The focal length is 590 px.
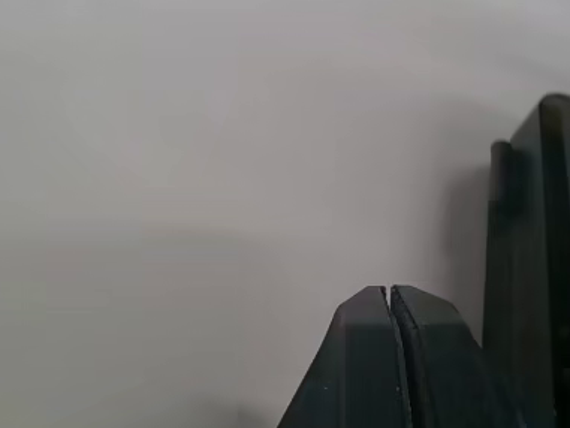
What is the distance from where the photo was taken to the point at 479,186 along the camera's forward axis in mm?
168

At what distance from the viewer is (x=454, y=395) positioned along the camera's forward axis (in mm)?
62

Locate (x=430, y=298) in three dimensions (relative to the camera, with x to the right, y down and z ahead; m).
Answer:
(0.022, 0.013, 0.088)

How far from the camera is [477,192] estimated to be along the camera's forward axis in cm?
16.6

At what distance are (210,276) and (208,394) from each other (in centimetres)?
2.6

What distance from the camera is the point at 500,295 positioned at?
0.131 meters

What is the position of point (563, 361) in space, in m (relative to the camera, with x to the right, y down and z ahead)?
(0.050, 0.027, 0.101)

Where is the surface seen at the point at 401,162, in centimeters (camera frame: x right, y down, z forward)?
(3.3, -1.4, 16.4)

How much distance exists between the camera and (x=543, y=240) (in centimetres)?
12.2

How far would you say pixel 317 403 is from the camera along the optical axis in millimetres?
64

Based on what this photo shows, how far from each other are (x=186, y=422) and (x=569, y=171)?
0.103 m

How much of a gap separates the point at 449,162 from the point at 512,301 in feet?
0.187

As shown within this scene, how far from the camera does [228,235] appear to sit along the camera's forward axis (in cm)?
13.2

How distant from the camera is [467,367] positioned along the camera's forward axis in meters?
0.066

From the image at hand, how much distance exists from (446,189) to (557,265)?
0.165ft

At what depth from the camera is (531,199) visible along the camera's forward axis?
0.136 metres
